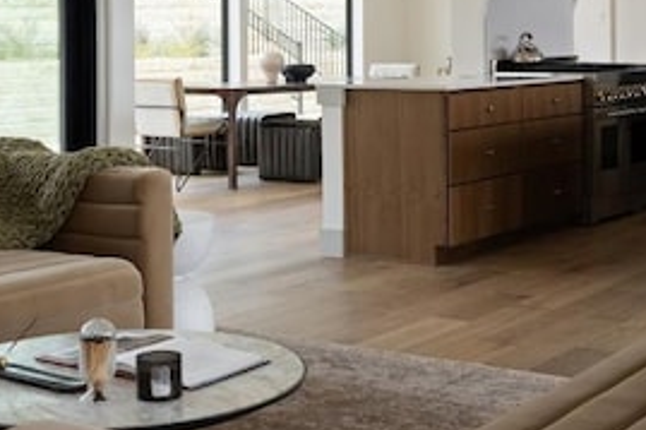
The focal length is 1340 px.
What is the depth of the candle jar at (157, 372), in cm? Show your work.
Endpoints: (159, 348), (159, 402)
Real size ≈ 10.6 cm
Size in the image = 402 − 348 = 54 px
Distance = focal length × real size / size in the image = 1340 × 10.6 / 54 = 263.0 cm
